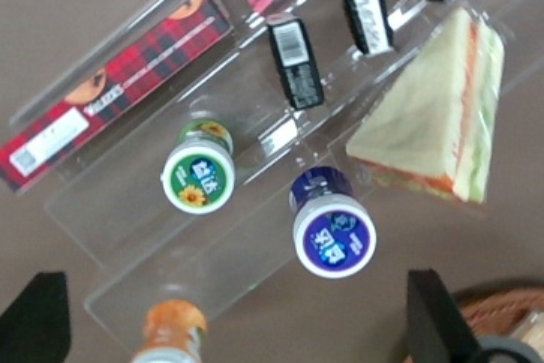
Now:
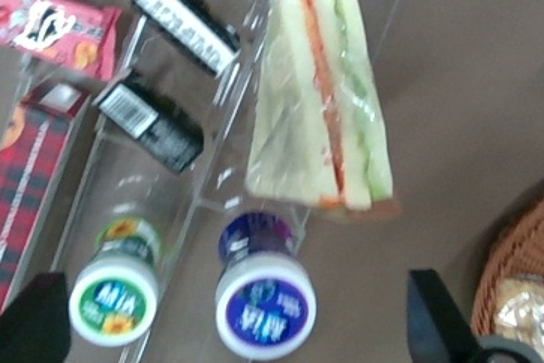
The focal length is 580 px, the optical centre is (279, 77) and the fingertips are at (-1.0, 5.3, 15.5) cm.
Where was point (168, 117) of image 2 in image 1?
[313, 65]
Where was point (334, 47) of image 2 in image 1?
[480, 81]
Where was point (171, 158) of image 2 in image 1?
[298, 96]
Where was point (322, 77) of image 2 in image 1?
[468, 96]
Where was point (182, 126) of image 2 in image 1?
[316, 78]
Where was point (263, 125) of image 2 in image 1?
[392, 108]
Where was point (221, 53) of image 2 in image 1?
[380, 41]
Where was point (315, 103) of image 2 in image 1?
[457, 111]
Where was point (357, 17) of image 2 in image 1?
[499, 69]
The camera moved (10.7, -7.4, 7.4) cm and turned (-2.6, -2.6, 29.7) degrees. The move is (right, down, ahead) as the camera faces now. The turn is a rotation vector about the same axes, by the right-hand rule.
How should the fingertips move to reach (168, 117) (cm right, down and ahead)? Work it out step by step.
Same point in image 1: (313, 65)
Lens distortion: small
With the camera's turn undone = (313, 65) rotated by (2.6, 2.6, -29.7) degrees = (321, 18)
Disparity in x = 321 - 168 = 153 px
Pixels from centre = 321 - 279 = 42 px
Depth = (focal length * move right - pixels from centre * move ahead) / disparity = (580 * 10.7 - 42 * 7.4) / 153 = (6206 - 310.8) / 153 = 5895.2 / 153 = 38.5 cm
Right of the camera = (x - centre x) * depth / focal length = (168 - 279) * 38.5 / 580 = -7.4 cm
Down from the camera = (y - centre y) * depth / focal length = (117 - 77) * 38.5 / 580 = 2.7 cm
Offset = (right, down, depth) - fingertips = (-7.4, 2.7, 38.5) - (-1.0, 5.3, 15.5) = (-6.4, -2.6, 23.0) cm
Would closing now pinch that exact spot? no
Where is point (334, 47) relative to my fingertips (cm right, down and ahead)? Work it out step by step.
Same point in image 1: (480, 81)
Lens distortion: small
With the camera's turn undone = (480, 81) rotated by (2.6, 2.6, -29.7) degrees = (478, -53)
Disparity in x = 478 - 334 = 144 px
Pixels from centre = 478 - 279 = 199 px
Depth = (focal length * move right - pixels from centre * move ahead) / disparity = (580 * 10.7 - 199 * 7.4) / 144 = (6206 - 1472.6) / 144 = 4733.4 / 144 = 32.9 cm
Right of the camera = (x - centre x) * depth / focal length = (334 - 279) * 32.9 / 580 = 3.1 cm
Down from the camera = (y - centre y) * depth / focal length = (47 - 77) * 32.9 / 580 = -1.7 cm
Offset = (right, down, depth) - fingertips = (3.1, -1.7, 32.9) - (-1.0, 5.3, 15.5) = (4.1, -7.0, 17.4) cm
Would closing now pinch that exact spot? no
